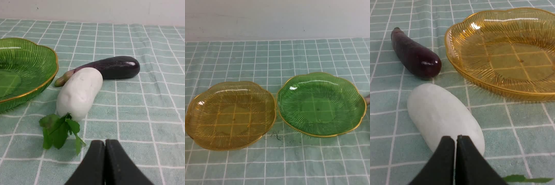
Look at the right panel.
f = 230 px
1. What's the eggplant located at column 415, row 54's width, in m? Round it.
0.04 m or so.
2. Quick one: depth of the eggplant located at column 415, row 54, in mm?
327 mm, roughly.
